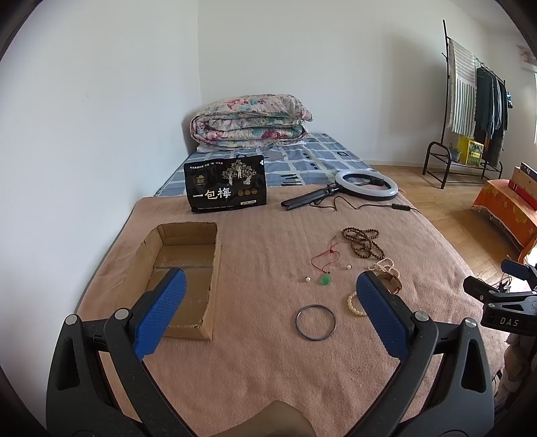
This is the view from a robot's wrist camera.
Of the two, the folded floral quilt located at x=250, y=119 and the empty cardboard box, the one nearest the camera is the empty cardboard box.
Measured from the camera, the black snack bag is 58.4 centimetres away.
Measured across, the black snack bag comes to 15.2 centimetres.
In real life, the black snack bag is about 23.7 centimetres long.
